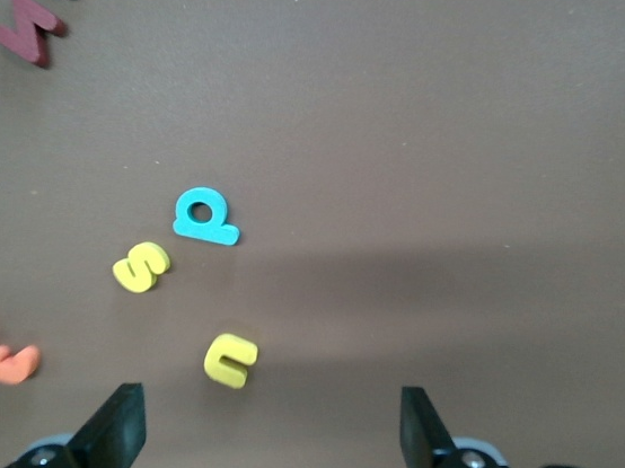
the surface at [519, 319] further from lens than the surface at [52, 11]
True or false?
True

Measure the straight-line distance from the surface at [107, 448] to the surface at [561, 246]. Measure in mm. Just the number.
222

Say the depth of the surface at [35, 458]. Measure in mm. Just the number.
102

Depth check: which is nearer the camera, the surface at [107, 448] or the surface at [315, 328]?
surface at [107, 448]

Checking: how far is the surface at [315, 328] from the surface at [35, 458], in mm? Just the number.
144

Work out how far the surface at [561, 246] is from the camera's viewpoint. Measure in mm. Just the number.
228

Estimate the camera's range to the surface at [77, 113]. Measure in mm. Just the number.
209

